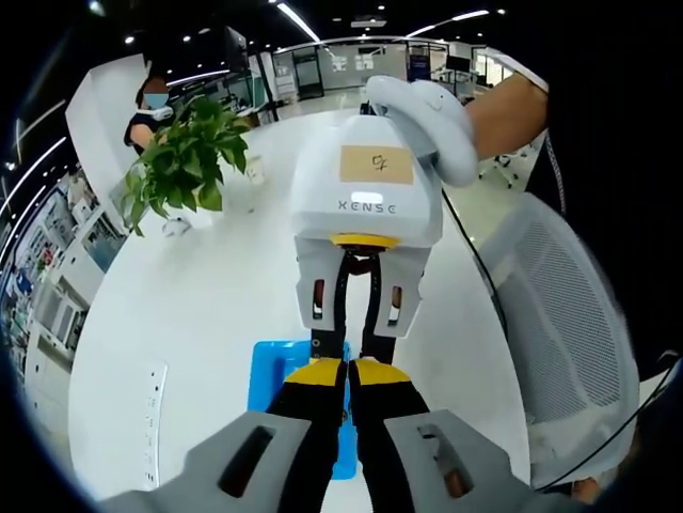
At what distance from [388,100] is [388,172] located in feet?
0.115

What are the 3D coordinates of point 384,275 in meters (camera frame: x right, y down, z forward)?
(0.024, 0.011, 0.138)

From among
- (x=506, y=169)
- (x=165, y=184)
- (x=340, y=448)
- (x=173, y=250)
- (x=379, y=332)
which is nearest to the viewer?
(x=379, y=332)

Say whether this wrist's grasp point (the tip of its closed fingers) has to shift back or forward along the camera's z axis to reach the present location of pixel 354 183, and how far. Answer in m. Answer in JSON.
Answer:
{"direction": "back", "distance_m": 0.044}

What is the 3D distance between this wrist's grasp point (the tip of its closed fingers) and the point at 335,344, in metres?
0.031

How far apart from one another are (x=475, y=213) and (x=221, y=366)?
1.813 meters

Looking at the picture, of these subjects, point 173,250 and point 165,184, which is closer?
point 165,184

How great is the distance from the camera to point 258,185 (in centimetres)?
65.5

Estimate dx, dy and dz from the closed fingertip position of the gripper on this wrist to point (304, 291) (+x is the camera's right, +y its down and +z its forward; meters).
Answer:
(-0.031, -0.037, 0.030)

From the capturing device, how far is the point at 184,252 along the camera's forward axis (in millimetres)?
487

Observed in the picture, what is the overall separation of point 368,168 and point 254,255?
0.420m

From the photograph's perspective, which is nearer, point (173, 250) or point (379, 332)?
point (379, 332)

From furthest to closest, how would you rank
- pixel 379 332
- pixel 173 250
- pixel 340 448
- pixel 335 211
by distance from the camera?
1. pixel 173 250
2. pixel 340 448
3. pixel 379 332
4. pixel 335 211

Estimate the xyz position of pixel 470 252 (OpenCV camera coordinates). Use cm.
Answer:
(23.3, -1.0, 37.9)

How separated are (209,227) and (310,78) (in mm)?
5810

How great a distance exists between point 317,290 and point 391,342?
0.060 meters

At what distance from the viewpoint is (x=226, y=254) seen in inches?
17.92

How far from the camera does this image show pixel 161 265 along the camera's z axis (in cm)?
46.8

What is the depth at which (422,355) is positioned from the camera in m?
0.272

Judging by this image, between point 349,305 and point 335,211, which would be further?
point 349,305

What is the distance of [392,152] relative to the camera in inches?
2.83

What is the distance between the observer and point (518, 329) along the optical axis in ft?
0.935

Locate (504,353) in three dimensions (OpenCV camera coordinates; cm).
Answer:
(22.9, 13.8, 24.6)

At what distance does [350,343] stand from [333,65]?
20.209 feet

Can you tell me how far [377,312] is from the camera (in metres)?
0.142

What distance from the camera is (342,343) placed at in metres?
0.146

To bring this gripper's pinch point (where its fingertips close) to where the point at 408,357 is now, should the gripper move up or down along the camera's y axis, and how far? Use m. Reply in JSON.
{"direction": "down", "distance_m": 0.075}
